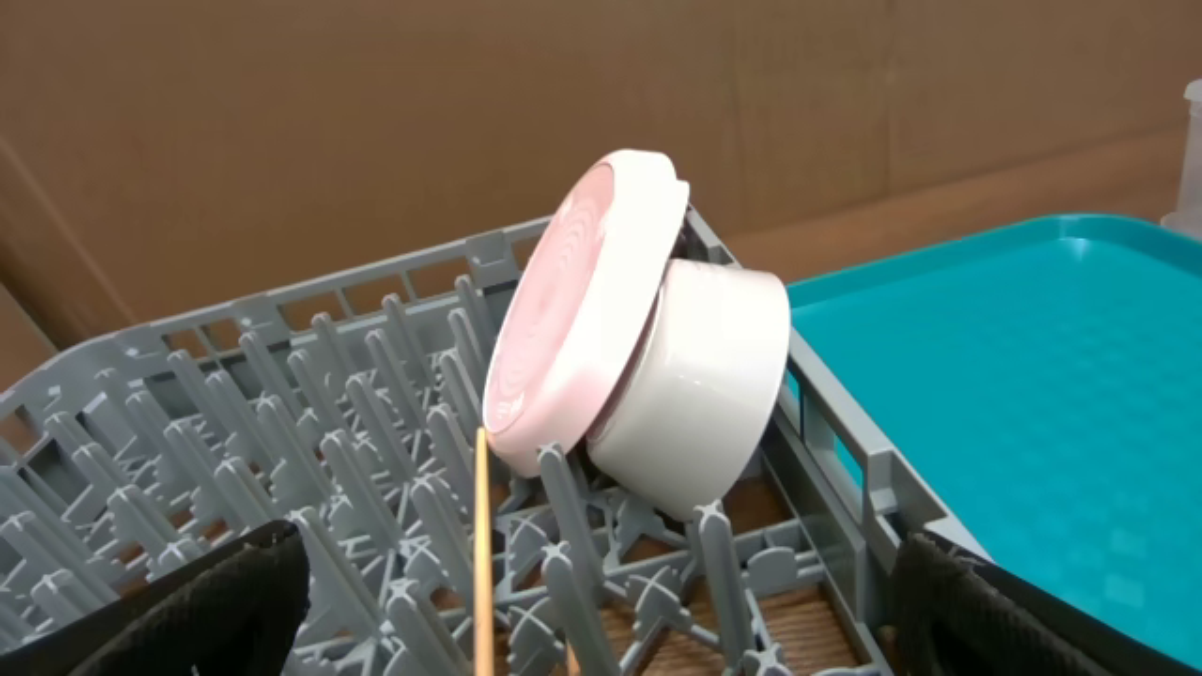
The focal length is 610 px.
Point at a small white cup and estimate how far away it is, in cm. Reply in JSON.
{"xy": [678, 429], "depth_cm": 22.8}
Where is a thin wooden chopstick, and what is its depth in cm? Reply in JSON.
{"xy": [481, 609], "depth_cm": 23.9}
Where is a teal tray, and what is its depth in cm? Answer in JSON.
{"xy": [1007, 340], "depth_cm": 37.5}
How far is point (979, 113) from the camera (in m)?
0.582
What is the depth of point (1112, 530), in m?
0.255
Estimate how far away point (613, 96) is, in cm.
54.6
